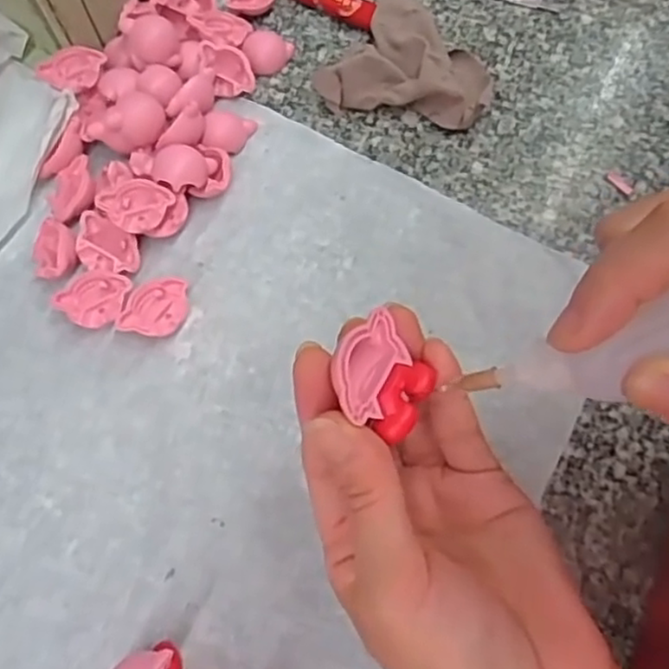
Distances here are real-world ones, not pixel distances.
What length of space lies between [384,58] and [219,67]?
9.7 cm

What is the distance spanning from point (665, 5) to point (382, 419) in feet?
1.209

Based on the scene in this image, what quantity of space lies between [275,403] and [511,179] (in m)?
0.180

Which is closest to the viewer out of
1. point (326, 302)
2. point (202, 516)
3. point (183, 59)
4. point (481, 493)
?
point (481, 493)

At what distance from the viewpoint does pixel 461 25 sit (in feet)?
1.361

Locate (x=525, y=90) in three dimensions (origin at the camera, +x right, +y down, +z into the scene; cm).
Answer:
(11.5, -14.7, 39.9)

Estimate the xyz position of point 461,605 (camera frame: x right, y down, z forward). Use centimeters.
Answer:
(3.6, 7.4, 20.3)

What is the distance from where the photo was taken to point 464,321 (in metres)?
0.351

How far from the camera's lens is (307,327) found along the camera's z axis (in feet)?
1.153

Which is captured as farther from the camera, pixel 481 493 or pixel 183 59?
pixel 183 59

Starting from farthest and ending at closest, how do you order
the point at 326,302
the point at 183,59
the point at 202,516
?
the point at 183,59 > the point at 326,302 > the point at 202,516

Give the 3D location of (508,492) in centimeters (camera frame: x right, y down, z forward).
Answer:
(5.8, 5.2, 23.9)

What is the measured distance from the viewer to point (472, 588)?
20.8 cm

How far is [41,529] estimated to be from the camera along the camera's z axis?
321mm

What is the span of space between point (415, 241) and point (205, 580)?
192 mm

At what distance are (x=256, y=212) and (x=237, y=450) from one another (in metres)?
0.127

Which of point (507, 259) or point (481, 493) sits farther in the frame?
point (507, 259)

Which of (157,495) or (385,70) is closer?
(157,495)

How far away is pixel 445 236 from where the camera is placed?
14.45 inches

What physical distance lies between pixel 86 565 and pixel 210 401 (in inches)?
3.44

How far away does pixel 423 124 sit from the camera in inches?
15.35

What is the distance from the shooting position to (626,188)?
1.237 feet

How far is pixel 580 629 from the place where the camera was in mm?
210
